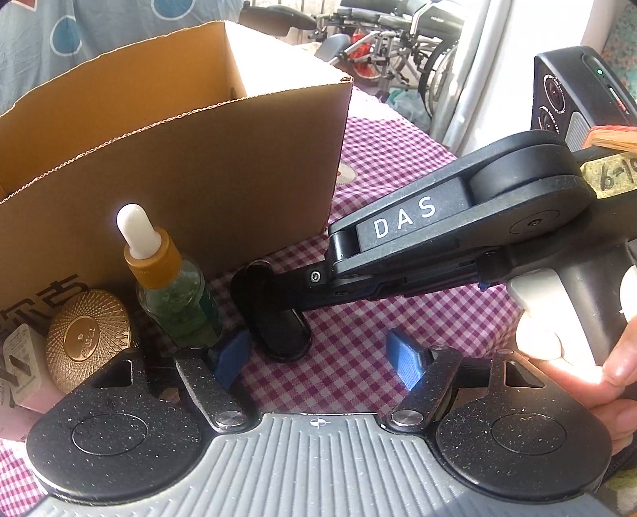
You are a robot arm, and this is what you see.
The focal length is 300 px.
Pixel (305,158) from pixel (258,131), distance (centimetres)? 3.1 cm
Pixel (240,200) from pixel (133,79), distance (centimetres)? 20.2 cm
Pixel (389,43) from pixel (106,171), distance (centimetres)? 108.3 cm
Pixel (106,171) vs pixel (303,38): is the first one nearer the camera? yes
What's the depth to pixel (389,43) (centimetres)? 81.8 cm
